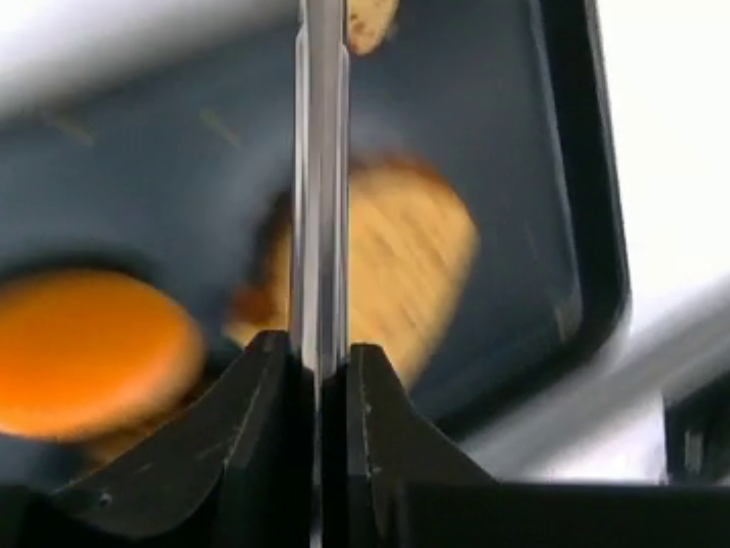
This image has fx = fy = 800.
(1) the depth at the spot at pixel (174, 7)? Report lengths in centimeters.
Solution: Somewhere near 29.2 cm.
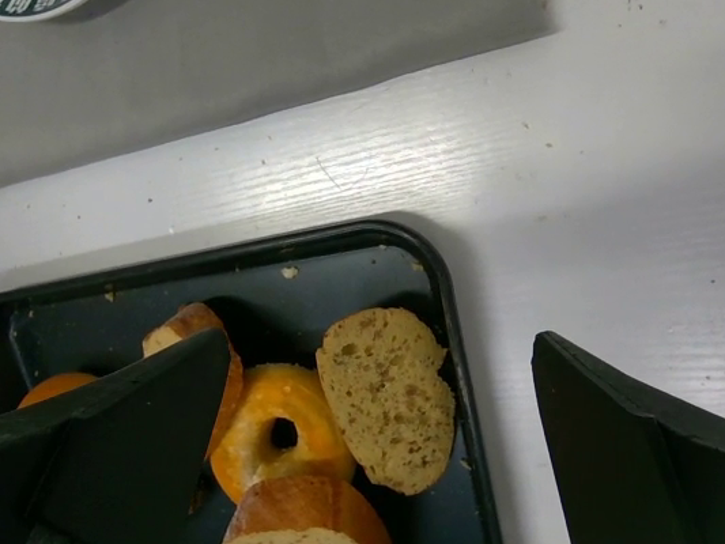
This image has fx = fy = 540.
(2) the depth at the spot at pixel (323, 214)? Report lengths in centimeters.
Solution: Somewhere near 28.4 cm.
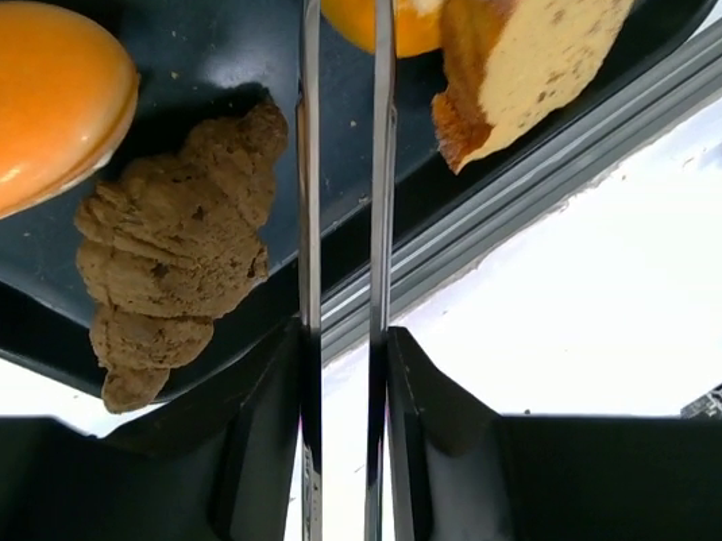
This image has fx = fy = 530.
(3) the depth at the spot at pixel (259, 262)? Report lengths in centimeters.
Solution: Somewhere near 21.5 cm.
